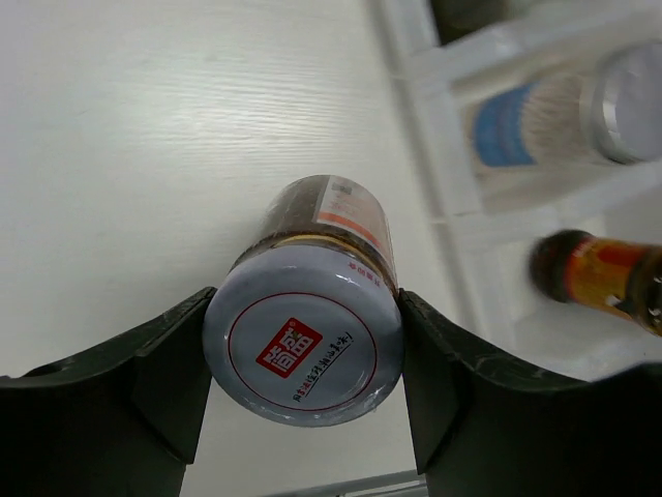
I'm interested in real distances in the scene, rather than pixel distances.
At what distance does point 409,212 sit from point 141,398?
0.283m

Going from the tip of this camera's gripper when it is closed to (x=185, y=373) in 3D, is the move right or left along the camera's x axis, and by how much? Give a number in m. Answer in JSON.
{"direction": "left", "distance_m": 0.032}

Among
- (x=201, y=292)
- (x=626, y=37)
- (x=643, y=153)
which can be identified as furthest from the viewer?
(x=626, y=37)

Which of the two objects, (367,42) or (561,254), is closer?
(367,42)

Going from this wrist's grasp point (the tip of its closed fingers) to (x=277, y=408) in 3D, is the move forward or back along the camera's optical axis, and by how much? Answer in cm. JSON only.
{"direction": "back", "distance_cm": 2.5}

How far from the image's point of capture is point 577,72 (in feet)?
0.695

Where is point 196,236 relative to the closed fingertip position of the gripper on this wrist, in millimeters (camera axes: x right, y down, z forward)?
(-89, -28, 151)

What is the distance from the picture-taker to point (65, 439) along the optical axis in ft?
0.200

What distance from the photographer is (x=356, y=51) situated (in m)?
0.309

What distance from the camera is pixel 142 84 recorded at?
278mm

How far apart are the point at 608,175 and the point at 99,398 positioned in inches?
13.50

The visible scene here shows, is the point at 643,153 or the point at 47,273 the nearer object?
the point at 643,153

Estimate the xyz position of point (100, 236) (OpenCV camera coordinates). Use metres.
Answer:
(-0.157, -0.011, 0.285)

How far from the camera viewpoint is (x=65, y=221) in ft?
0.913

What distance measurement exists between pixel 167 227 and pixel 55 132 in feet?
0.309

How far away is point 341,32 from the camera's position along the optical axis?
304 millimetres

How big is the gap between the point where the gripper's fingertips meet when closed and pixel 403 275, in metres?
0.208

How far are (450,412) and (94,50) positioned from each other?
12.08 inches

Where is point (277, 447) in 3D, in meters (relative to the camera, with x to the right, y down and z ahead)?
(-0.038, 0.163, 0.337)

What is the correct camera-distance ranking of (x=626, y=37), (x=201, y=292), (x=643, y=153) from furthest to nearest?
(x=626, y=37) > (x=643, y=153) > (x=201, y=292)

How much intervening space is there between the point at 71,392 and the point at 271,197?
25.5 centimetres

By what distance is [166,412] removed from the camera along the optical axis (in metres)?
0.097

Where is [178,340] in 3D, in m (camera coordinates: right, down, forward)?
(-0.037, 0.023, 0.105)

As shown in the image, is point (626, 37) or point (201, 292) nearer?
point (201, 292)

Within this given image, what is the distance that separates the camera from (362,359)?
0.116 m

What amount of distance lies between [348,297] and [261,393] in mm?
42

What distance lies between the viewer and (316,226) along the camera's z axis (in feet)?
0.423
